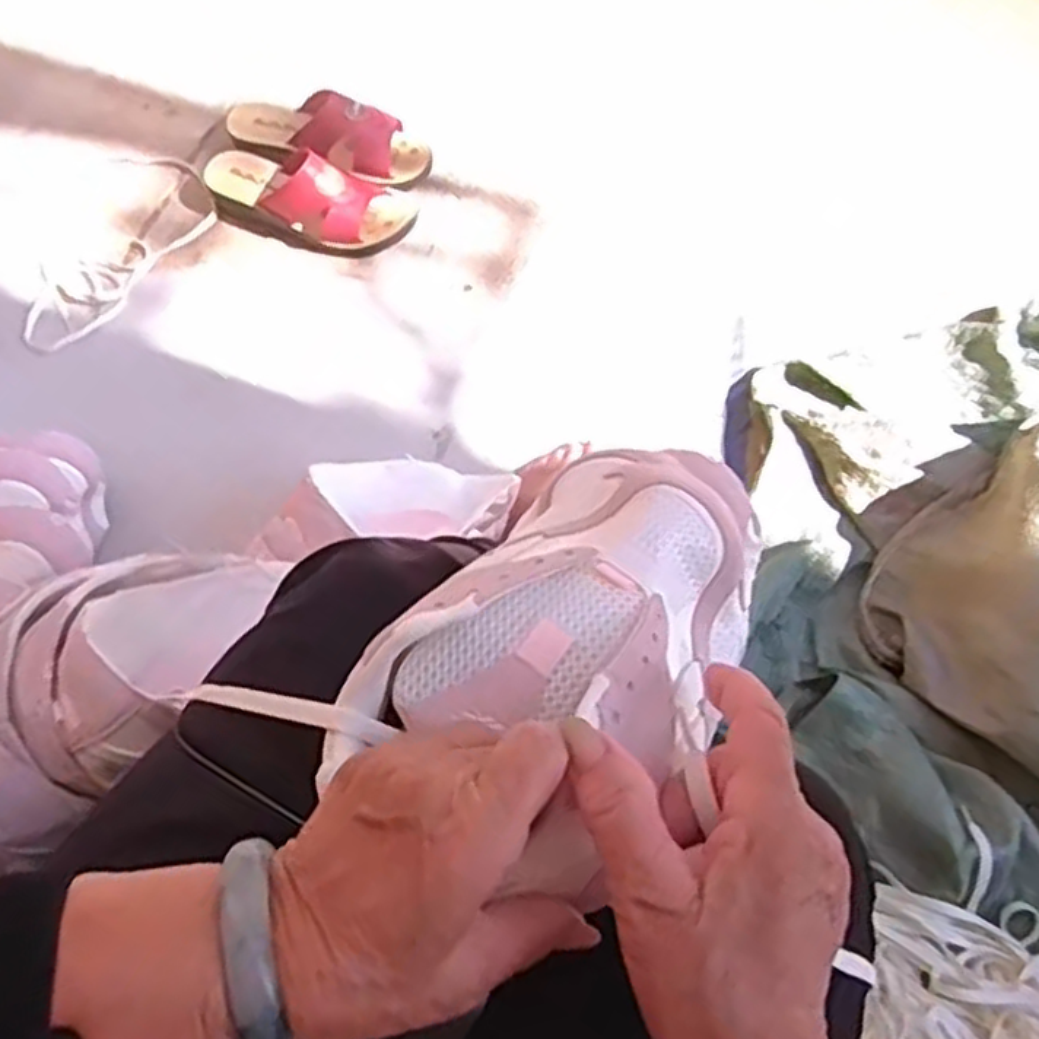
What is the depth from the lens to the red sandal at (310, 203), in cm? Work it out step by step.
Edges: (206, 164), (405, 235)
Physical size across the line of sight: about 22.5 cm
Size in the image = sqrt((405 - 206)^2 + (235 - 164)^2) = 211 px
Focal length: about 930 px
Distance = focal length * physical size / size in the image = 930 * 22.5 / 211 = 99.2 cm
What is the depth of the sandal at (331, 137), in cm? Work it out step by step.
Edges: (227, 111), (432, 163)
Physical size across the line of sight: about 23.3 cm
Size in the image = sqrt((432 - 227)^2 + (163 - 111)^2) = 211 px
Distance = focal length * physical size / size in the image = 930 * 23.3 / 211 = 102.7 cm
